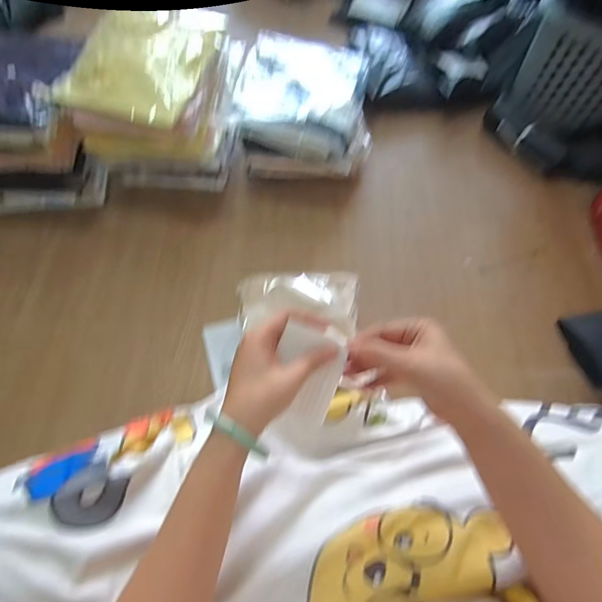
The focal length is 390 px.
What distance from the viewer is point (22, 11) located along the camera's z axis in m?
1.009

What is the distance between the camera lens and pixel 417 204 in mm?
840

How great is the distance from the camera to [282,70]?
0.810 m

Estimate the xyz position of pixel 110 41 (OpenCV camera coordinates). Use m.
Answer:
(-0.341, -0.465, 0.699)

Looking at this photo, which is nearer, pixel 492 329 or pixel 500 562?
pixel 500 562

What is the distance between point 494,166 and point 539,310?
35.3cm

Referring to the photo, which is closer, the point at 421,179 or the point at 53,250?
the point at 53,250

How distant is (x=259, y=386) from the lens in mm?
335

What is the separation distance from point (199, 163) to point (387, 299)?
0.434 metres

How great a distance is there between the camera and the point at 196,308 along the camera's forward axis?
0.719 meters

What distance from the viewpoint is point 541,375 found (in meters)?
0.669

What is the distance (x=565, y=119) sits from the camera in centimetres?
92.6

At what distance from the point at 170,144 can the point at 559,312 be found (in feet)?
2.560

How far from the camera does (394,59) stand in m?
0.965

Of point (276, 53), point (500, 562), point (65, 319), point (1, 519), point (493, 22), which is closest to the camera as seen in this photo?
point (1, 519)

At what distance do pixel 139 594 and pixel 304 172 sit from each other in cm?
73.8

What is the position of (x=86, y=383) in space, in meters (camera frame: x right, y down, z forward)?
(-0.361, 0.139, 0.656)

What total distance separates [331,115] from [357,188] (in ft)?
0.557

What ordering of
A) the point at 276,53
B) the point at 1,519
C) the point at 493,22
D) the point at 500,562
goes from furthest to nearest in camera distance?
1. the point at 493,22
2. the point at 276,53
3. the point at 500,562
4. the point at 1,519

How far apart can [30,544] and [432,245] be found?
74.9cm

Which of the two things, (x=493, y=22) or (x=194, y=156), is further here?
(x=493, y=22)

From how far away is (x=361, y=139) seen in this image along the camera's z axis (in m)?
0.840

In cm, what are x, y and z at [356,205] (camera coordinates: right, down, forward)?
(11.9, -20.3, 82.9)
